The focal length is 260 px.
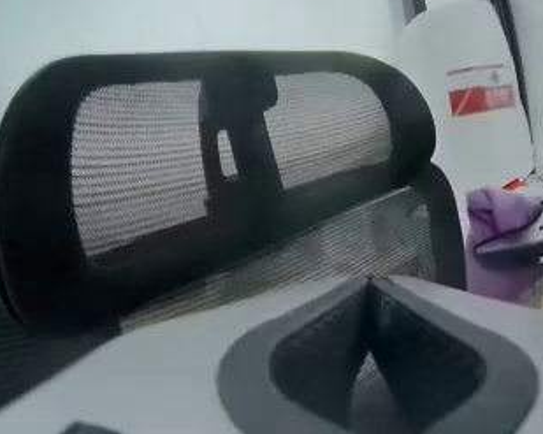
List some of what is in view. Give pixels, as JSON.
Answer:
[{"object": "curved headrest", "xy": [204, 157]}]

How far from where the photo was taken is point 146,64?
187 millimetres

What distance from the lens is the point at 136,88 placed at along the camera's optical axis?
7.37 inches

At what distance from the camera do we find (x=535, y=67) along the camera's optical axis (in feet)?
2.938

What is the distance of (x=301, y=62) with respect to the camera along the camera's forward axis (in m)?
0.238

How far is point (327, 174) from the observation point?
0.849 ft

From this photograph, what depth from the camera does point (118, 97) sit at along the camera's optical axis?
0.181m

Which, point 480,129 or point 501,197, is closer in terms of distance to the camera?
point 501,197

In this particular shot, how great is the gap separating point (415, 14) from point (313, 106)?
1073 millimetres

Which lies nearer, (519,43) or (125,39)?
(125,39)

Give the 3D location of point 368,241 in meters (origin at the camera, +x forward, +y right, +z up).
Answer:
(0.285, 0.104, -0.031)

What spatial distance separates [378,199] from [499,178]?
16.52 inches

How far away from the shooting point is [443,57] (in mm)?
408

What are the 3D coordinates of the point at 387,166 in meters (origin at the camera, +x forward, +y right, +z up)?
(0.268, 0.125, 0.053)

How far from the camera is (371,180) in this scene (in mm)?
269

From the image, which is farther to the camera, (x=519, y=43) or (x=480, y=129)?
(x=519, y=43)

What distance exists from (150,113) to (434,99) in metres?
0.556

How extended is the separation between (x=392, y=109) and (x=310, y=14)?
84.4cm
